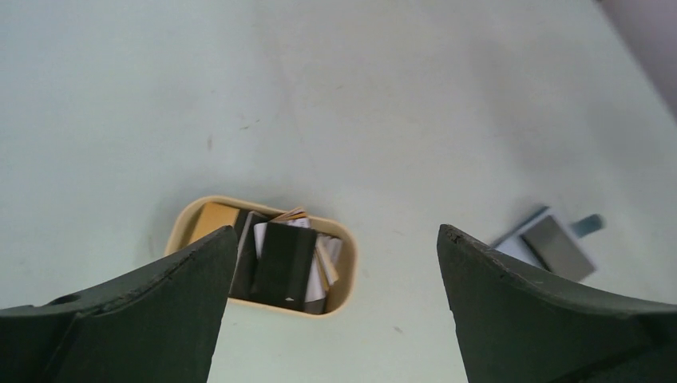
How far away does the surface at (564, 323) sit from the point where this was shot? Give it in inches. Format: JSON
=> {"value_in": 2.6}
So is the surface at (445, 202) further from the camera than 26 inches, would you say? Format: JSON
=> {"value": false}
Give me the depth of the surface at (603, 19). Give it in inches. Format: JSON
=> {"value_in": 26.9}
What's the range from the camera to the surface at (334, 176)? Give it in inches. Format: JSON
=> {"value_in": 17.5}
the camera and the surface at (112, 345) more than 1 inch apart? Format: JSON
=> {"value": true}
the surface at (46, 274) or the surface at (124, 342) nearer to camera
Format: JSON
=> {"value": "surface at (124, 342)"}
